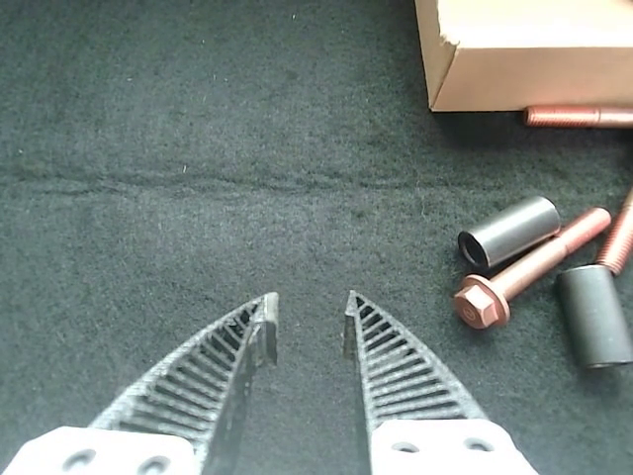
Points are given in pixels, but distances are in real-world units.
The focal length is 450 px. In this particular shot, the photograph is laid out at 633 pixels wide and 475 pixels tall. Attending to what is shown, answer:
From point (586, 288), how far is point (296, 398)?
10.5 centimetres

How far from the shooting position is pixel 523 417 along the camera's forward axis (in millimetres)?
148

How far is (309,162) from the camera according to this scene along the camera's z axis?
0.602 feet

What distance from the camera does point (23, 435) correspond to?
14.6cm

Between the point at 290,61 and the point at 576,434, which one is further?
the point at 290,61

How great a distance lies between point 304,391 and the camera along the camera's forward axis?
150 mm

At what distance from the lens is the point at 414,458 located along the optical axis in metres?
0.07

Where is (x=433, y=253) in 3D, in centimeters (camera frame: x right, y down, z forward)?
(4.5, 0.6, 16.8)

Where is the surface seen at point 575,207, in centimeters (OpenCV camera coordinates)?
(10.2, -1.2, 17.6)

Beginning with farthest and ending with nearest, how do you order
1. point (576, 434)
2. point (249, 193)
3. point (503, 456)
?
point (249, 193) → point (576, 434) → point (503, 456)

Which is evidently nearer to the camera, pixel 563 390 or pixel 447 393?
pixel 447 393

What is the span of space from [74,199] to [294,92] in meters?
0.10

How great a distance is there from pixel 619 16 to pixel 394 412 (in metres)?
0.24

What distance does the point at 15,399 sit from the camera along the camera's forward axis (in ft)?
0.49

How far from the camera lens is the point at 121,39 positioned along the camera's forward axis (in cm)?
20.7

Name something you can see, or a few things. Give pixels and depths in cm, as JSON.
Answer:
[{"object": "sleeve", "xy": [508, 230], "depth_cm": 15.6}, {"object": "bolt", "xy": [533, 269], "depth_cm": 15.6}]

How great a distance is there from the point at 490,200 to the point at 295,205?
0.253 feet

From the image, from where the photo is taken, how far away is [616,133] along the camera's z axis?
18.9 centimetres
